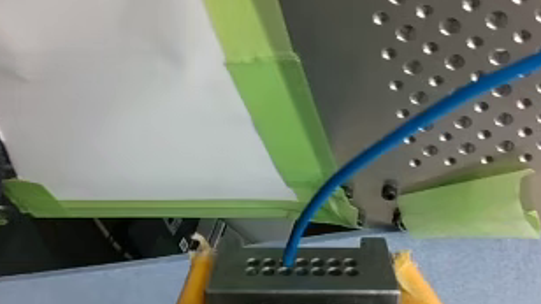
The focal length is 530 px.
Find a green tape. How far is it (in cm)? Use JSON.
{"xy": [471, 208], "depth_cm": 32.5}
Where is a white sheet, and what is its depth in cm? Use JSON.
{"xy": [81, 50], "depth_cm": 33.0}
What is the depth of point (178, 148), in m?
0.373
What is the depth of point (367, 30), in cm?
25.6
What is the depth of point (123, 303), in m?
0.460
